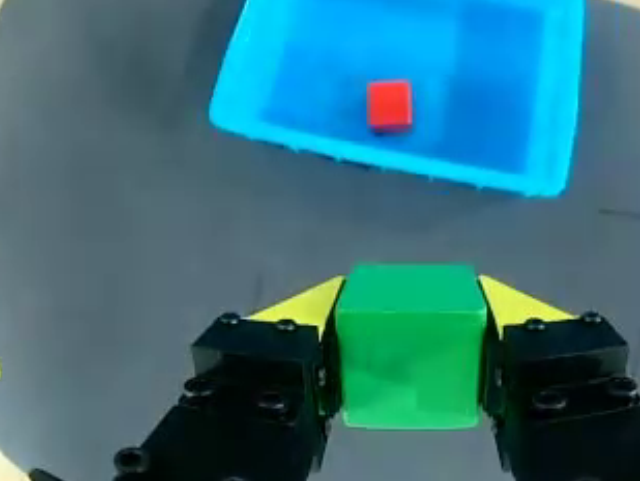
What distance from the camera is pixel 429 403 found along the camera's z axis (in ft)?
0.33

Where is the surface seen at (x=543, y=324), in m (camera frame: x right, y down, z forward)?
(0.047, 0.021, 0.086)

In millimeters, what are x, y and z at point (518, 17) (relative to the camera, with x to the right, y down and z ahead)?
(153, -172, 285)

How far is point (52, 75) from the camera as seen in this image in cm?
39.1

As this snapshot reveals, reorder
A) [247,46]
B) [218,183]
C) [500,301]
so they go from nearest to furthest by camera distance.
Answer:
[500,301], [247,46], [218,183]

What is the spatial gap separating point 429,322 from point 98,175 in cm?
37.4

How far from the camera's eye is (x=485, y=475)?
0.991ft

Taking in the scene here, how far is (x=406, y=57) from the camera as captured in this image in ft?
1.01

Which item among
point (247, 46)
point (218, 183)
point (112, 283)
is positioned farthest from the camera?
point (112, 283)

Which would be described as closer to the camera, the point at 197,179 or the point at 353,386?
the point at 353,386

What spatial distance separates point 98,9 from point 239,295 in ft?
1.08

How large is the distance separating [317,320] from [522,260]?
0.24 m

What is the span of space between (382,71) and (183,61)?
18.2 cm

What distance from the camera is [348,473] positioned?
0.33m

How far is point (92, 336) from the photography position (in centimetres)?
37.7

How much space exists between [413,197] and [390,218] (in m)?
0.02

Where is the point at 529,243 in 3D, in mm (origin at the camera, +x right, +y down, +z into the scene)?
(149, 7, 293)

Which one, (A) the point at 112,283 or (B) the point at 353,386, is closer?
(B) the point at 353,386

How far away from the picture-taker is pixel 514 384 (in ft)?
0.25

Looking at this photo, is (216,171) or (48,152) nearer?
(216,171)

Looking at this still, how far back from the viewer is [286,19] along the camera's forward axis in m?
0.32

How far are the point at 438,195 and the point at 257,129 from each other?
0.14m

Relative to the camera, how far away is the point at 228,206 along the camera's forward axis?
0.34 meters
